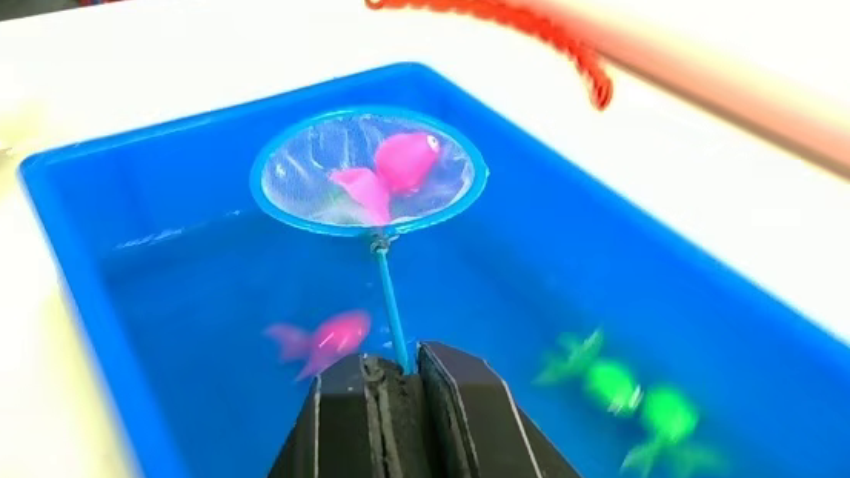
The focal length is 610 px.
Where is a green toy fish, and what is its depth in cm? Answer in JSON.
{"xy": [667, 415], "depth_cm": 20.3}
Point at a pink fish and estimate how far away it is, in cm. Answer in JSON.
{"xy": [343, 332], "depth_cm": 22.8}
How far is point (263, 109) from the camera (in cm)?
24.2
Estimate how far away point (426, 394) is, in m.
0.080
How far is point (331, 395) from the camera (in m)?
0.074
